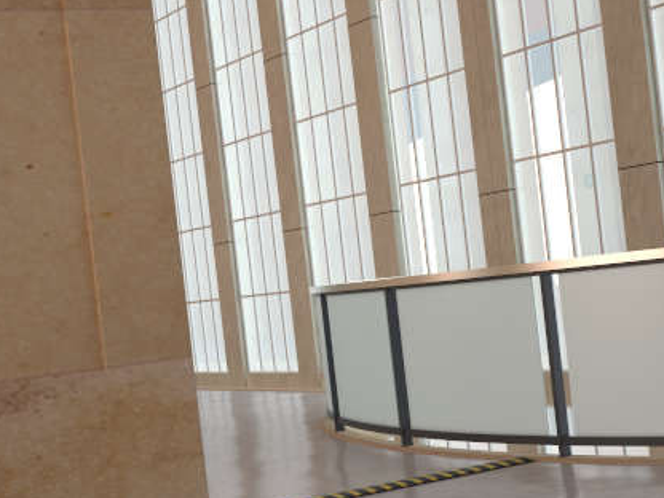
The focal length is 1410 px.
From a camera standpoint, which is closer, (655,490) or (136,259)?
(136,259)

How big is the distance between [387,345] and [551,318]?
2670 mm

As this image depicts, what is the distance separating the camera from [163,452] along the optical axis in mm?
8176

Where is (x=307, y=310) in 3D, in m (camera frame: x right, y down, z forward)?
(-0.50, 1.24, 28.39)

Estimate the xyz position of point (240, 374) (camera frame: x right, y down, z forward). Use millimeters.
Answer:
(-2037, 2780, 31185)

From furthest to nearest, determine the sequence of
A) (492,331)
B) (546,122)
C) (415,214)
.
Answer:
1. (415,214)
2. (546,122)
3. (492,331)

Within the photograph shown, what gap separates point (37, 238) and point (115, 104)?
920 millimetres

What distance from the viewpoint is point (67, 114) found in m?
8.08

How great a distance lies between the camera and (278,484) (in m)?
12.9

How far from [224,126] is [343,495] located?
2021 centimetres

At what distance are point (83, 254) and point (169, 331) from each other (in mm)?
683

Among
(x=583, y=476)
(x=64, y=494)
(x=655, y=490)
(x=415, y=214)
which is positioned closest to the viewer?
(x=64, y=494)

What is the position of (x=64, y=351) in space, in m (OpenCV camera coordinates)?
(-1.52, 0.58, 7.95)

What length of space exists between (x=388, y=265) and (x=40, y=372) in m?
18.0

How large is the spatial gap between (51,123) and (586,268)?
571 centimetres

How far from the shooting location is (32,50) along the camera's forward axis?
8003 mm

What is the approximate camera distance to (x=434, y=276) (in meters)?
13.7

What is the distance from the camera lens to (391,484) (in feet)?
39.2

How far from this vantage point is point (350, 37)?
2618 cm

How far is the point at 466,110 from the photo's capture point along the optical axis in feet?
77.4

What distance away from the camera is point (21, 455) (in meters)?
7.74

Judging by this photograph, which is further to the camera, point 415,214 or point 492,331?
point 415,214

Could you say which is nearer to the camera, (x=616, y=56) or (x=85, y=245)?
(x=85, y=245)
